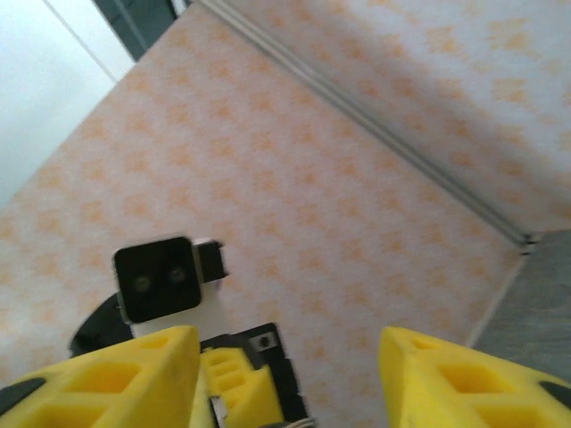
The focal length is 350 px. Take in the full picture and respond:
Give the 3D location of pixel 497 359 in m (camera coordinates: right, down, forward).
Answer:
(0.043, 0.031, 0.071)

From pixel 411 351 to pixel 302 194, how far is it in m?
0.713

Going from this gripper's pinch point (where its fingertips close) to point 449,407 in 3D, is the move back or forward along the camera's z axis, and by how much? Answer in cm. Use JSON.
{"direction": "back", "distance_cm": 3.7}

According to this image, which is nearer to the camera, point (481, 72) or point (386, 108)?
point (481, 72)

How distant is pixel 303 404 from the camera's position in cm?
19.4

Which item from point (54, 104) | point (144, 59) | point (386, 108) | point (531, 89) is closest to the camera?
point (531, 89)

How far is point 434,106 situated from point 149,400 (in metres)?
0.691

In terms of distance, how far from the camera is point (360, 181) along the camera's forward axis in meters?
0.796

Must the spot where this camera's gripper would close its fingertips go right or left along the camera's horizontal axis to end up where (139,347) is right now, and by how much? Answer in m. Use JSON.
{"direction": "left", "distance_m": 0.034}

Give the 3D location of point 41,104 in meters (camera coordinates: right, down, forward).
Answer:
(-1.456, -0.626, 2.031)

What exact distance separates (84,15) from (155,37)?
90.7 cm

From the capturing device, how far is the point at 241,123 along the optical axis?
31.46 inches

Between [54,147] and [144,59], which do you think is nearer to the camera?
[144,59]

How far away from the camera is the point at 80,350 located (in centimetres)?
23.9

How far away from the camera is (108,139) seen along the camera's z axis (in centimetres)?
77.6

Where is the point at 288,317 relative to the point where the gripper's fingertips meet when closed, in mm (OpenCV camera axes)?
(-1, 193, 652)

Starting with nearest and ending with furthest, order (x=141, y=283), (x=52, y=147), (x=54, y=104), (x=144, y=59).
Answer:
1. (x=141, y=283)
2. (x=144, y=59)
3. (x=54, y=104)
4. (x=52, y=147)

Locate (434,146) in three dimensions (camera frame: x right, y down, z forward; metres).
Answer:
(0.312, -0.138, 0.743)

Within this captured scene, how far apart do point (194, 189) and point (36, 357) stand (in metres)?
0.468

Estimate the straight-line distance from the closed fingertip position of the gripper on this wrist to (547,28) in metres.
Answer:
0.500

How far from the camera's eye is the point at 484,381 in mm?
70

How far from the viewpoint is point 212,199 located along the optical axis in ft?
2.530

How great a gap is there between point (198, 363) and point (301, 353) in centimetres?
69.5

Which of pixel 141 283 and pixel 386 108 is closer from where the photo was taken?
pixel 141 283

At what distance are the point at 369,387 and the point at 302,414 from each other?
626mm

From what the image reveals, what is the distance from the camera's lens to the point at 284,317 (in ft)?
2.445

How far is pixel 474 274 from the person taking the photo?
776mm
